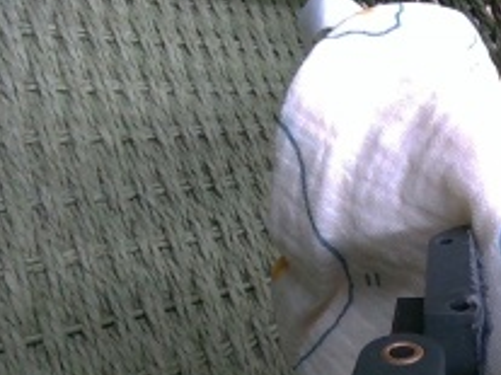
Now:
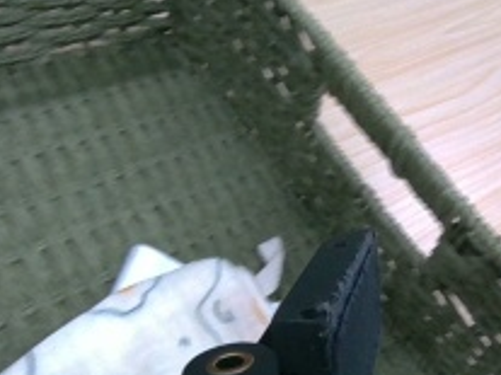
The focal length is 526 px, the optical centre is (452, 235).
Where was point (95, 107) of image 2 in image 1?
[236, 19]
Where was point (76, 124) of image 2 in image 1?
[217, 28]
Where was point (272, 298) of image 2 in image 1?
hidden
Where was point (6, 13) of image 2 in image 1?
out of view
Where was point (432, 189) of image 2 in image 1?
out of view
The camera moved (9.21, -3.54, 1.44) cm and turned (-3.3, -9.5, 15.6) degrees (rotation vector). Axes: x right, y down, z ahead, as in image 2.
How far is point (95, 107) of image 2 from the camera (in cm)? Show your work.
Match in image 1: (236, 19)
Lens distortion: small
Corrected for the turn = (236, 19) rotated by (3.3, 9.5, -15.6) degrees = (277, 50)
Disparity in x = 277 - 95 = 182 px
Pixels from centre = 277 - 452 = -175 px
Depth = (focal length × move right - pixels from centre × move ahead) / disparity = (526 × 9.21 - (-175) × 1.44) / 182 = (4844.46 - (-252)) / 182 = 5096.46 / 182 = 28.0 cm
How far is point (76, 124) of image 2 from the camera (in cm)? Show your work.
Match in image 1: (217, 28)
Lens distortion: too large to triangulate
Depth ≈ 27.1 cm
